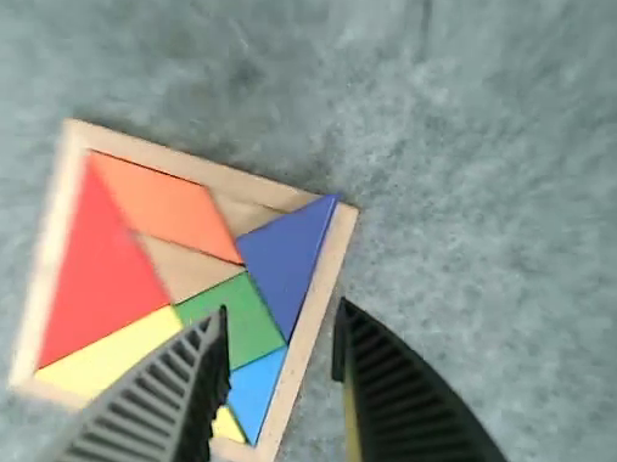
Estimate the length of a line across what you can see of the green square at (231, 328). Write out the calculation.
Real size ~ 3.6 cm
Edges: (211, 288), (248, 362)
Size in pixels = sqrt((248 - 211)**2 + (362 - 288)**2) = 83 px
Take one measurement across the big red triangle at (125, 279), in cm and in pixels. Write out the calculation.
Real size ~ 4.6 cm
Edges: (61, 264), (164, 289)
Size in pixels = sqrt((164 - 61)**2 + (289 - 264)**2) = 106 px
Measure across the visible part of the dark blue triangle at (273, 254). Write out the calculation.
Real size ~ 3.3 cm
Edges: (237, 243), (313, 268)
Size in pixels = sqrt((313 - 237)**2 + (268 - 243)**2) = 80 px
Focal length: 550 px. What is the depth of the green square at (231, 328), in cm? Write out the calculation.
Depth = focal length * real size / size in pixels = 550 * 3.6 / 83 = 23.9 cm
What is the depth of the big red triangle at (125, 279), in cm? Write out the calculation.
Depth = focal length * real size / size in pixels = 550 * 4.6 / 106 = 23.9 cm
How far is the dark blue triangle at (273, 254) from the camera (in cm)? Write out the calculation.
Depth = focal length * real size / size in pixels = 550 * 3.3 / 80 = 22.7 cm
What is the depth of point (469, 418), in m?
0.092
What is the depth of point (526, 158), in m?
0.217
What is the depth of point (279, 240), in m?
0.226
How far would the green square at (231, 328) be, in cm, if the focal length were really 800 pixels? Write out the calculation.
Depth = focal length * real size / size in pixels = 800 * 3.6 / 83 = 34.7 cm
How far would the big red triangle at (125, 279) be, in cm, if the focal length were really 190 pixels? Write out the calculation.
Depth = focal length * real size / size in pixels = 190 * 4.6 / 106 = 8.2 cm
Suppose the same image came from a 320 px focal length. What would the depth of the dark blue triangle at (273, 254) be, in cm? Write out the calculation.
Depth = focal length * real size / size in pixels = 320 * 3.3 / 80 = 13.2 cm
